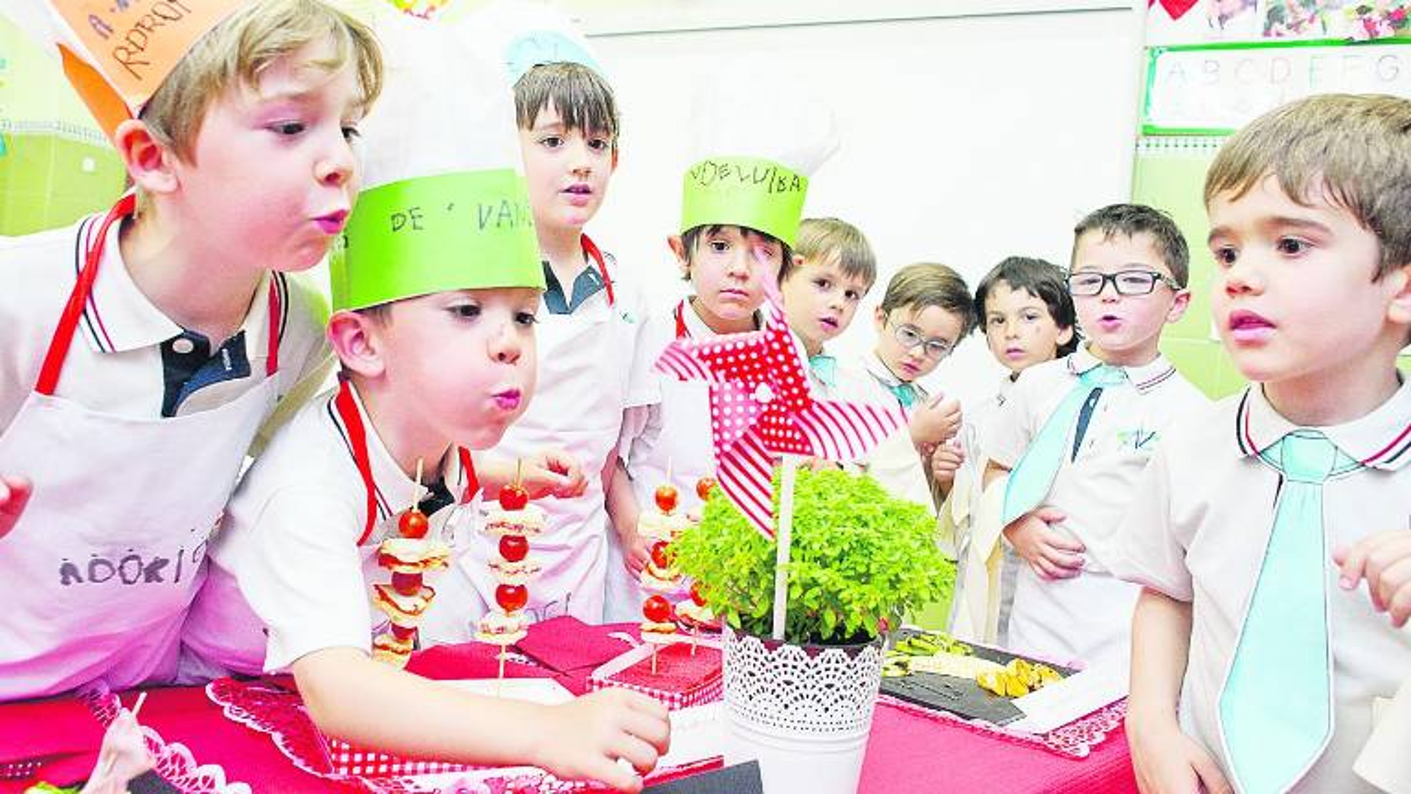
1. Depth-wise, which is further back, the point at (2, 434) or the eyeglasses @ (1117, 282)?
The eyeglasses @ (1117, 282).
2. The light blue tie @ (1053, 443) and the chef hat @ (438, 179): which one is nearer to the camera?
The chef hat.
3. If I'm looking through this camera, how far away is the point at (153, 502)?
About 1.19 m.
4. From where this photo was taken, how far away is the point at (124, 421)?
About 1.16 m.
